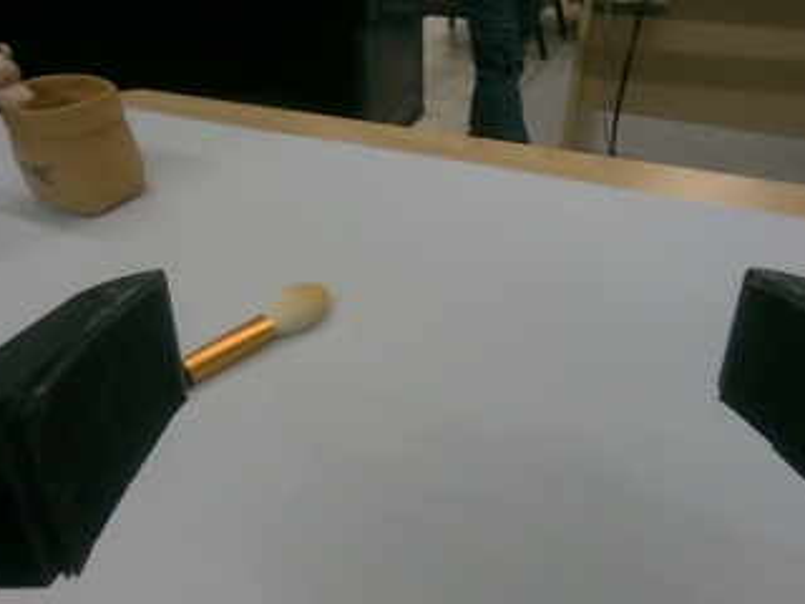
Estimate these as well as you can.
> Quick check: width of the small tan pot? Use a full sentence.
To grasp the small tan pot, the gripper must open about 7.9 cm.
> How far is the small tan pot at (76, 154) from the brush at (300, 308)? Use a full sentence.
A straight line from the small tan pot at (76, 154) to the brush at (300, 308) would be 20.9 cm long.
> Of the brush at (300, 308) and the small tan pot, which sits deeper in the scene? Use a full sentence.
Seen from the camera, of the brush at (300, 308) and the small tan pot the further one is the small tan pot.
